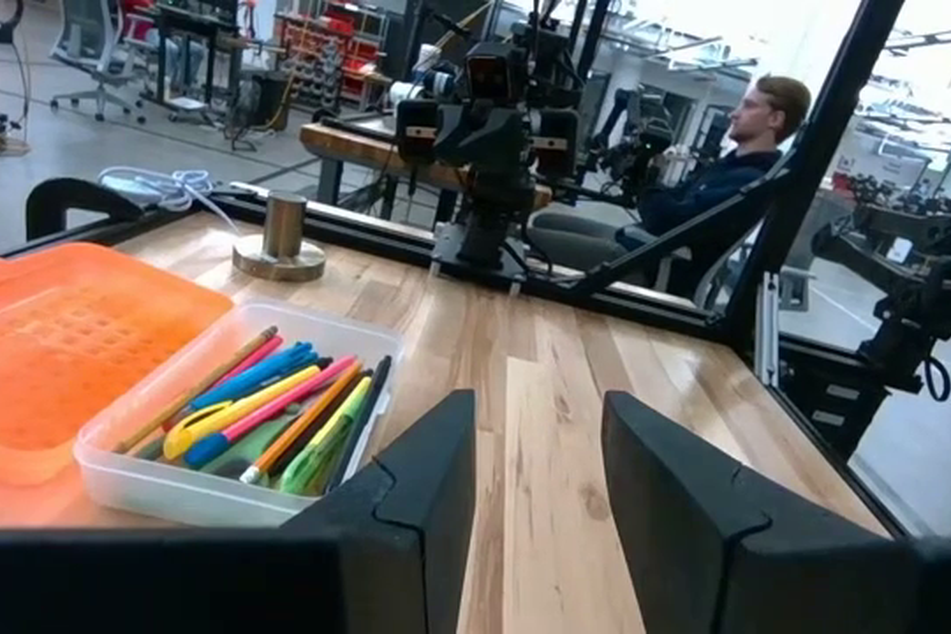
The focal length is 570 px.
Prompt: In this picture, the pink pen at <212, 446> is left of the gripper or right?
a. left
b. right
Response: a

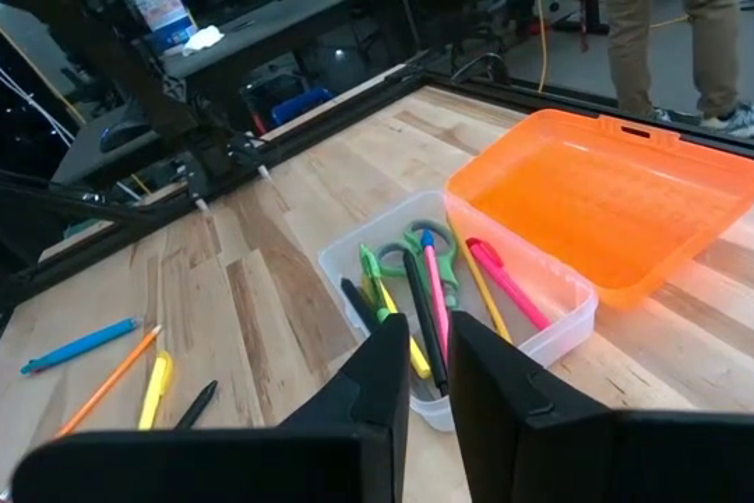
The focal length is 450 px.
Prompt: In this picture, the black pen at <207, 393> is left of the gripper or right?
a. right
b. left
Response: b

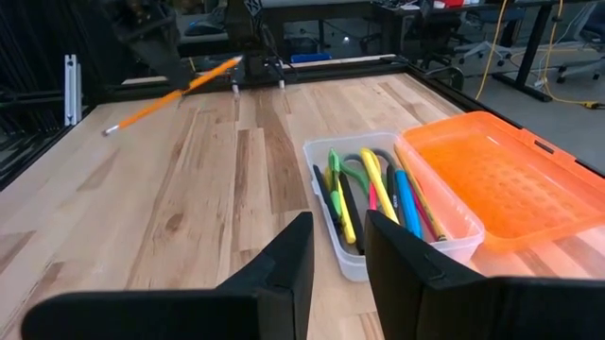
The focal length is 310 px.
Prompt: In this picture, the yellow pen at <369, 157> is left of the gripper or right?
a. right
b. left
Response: a

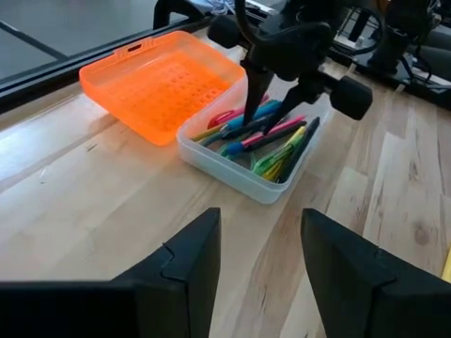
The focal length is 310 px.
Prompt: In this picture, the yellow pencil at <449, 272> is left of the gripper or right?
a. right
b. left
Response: a

